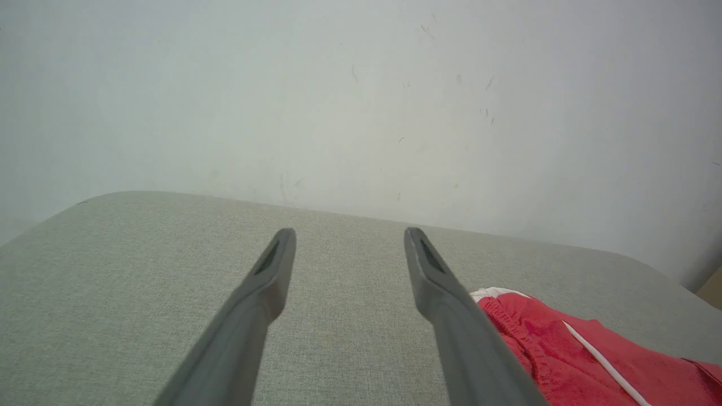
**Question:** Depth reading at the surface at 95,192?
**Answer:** It's roughly 23.6 in from the lens.

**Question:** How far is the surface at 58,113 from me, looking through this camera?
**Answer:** Roughly 20.5 in.

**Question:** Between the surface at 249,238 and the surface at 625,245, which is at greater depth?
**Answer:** The surface at 625,245 is more distant.

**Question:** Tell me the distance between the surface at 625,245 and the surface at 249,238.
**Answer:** They're about 38.1 in apart.

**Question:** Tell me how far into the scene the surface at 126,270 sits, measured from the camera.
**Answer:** That's 10.9 in.

